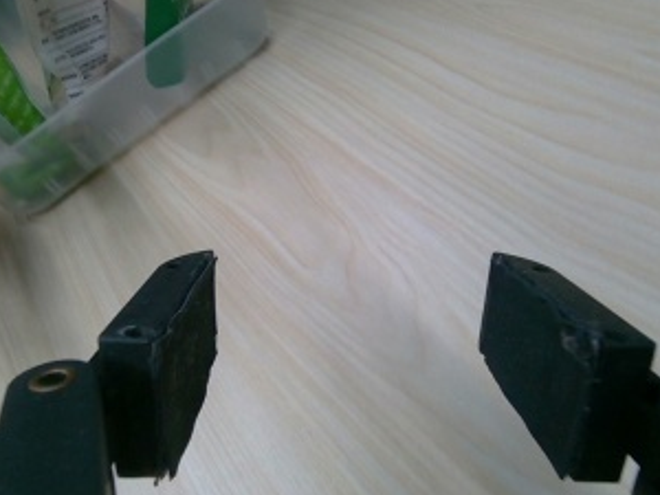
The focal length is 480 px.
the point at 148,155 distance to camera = 0.307m
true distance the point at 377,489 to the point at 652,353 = 0.122m
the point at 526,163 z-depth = 0.222m
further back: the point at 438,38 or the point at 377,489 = the point at 438,38
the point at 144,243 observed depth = 0.264m
